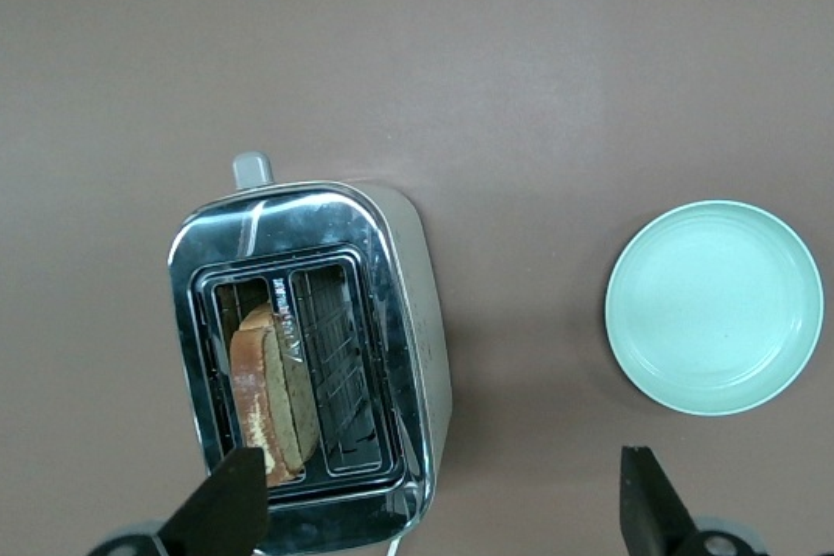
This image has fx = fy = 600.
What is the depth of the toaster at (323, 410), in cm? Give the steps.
True size ≈ 24.5 cm
Edges: (285, 186), (347, 547)
Size in pixels = √((347 - 285)² + (547 - 186)²) = 366 px
Distance = focal length · true size / size in pixels = 600 · 24.5 / 366 = 40.2 cm
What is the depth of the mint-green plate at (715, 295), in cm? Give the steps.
True size ≈ 19.8 cm
Edges: (606, 308), (823, 308)
Size in pixels = 823 - 606 = 217 px
Distance = focal length · true size / size in pixels = 600 · 19.8 / 217 = 54.7 cm
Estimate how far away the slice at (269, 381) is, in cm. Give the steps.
True size ≈ 10.6 cm
Edges: (253, 310), (292, 477)
Size in pixels = √((292 - 253)² + (477 - 310)²) = 171 px
Distance = focal length · true size / size in pixels = 600 · 10.6 / 171 = 37.2 cm
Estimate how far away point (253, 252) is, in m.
0.386
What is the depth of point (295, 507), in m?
0.402
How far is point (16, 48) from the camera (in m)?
0.563
